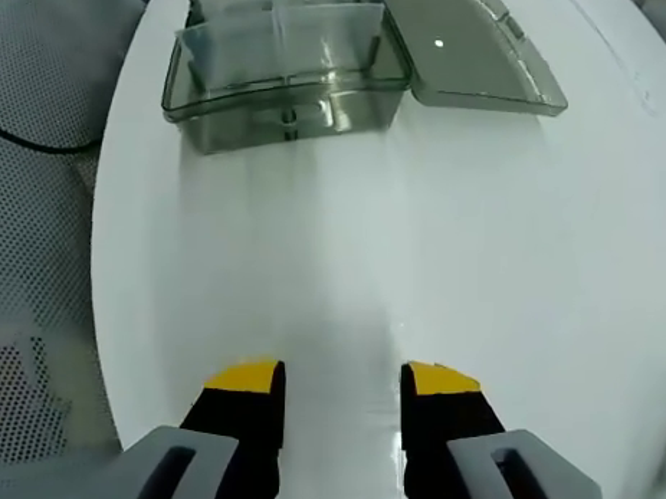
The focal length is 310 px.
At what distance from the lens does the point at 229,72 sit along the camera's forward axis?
15.1 cm

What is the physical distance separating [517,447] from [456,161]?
149 mm

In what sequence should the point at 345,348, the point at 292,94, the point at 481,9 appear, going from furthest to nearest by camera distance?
the point at 481,9 → the point at 345,348 → the point at 292,94

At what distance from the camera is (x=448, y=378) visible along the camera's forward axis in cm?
8.9

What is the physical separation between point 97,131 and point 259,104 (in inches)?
5.99

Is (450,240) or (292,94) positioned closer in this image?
(292,94)

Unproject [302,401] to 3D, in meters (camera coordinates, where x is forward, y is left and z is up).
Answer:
(0.133, 0.015, -0.074)

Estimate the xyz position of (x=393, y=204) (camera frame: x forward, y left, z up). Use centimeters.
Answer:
(15.3, -3.1, 2.3)

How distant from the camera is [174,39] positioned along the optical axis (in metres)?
0.174

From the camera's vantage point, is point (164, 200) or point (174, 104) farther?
point (164, 200)

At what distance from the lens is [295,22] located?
123 millimetres

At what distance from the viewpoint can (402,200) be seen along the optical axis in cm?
15.3

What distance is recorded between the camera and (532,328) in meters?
0.142

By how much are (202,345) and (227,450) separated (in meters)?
0.084

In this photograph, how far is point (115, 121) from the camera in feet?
0.521

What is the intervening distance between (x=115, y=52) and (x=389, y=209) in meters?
0.268

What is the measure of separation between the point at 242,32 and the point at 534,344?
23.3 centimetres

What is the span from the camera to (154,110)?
0.527 feet

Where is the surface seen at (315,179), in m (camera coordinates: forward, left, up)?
(0.154, 0.009, 0.036)

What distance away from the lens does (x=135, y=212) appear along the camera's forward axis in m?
0.148

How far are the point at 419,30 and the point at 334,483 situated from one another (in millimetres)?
266

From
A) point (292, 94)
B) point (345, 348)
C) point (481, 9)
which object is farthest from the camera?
point (481, 9)
